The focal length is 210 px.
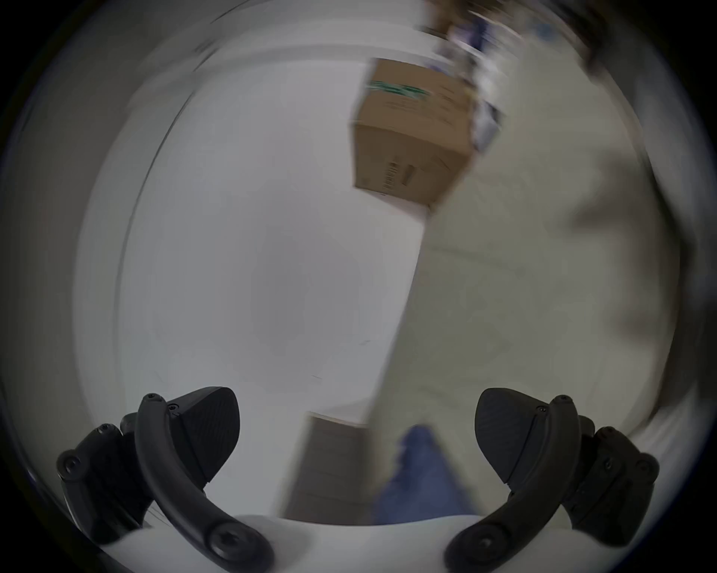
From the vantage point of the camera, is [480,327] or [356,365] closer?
[480,327]

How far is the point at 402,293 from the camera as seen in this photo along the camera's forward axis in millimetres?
1290

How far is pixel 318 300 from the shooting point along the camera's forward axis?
128.1 cm

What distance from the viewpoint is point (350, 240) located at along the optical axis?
1282 millimetres

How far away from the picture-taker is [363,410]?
1.205m

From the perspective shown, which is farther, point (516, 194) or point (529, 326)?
point (516, 194)

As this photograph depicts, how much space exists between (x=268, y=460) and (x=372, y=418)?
3.845 feet

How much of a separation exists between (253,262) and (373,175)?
0.910 metres

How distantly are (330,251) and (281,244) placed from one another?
319 millimetres

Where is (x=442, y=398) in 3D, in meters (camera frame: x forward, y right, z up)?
(0.490, 0.224, -0.296)

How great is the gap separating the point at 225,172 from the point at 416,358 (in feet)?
5.625

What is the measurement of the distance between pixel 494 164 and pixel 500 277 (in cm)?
38.4

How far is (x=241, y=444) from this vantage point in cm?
126.4

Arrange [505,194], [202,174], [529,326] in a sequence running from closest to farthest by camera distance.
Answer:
[529,326]
[505,194]
[202,174]

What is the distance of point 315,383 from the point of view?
129.5cm

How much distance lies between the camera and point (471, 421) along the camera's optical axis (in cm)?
34.9

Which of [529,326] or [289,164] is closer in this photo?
[529,326]

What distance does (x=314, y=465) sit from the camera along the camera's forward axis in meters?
0.786

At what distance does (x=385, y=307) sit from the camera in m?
1.302

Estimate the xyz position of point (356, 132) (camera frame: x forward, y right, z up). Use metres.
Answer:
(0.723, -0.010, 0.636)

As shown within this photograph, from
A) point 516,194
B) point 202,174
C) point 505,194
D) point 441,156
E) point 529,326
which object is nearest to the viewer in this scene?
point 529,326

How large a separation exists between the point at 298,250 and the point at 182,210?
41.99 inches

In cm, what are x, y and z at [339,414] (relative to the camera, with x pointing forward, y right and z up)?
(131.0, -13.5, -88.7)
